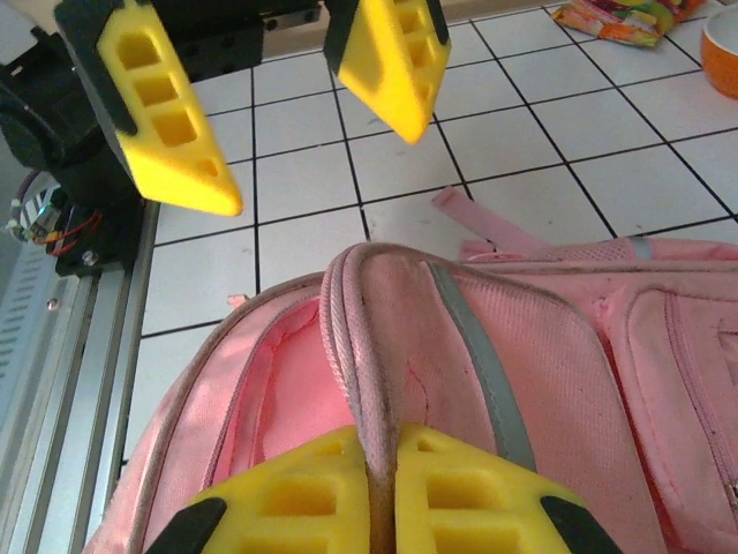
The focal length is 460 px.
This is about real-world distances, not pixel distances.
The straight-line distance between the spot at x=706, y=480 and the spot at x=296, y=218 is 348 mm.
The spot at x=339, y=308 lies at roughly 96 mm from the camera.
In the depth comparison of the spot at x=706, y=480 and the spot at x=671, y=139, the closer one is the spot at x=706, y=480.
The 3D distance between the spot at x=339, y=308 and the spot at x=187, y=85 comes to 92 mm.
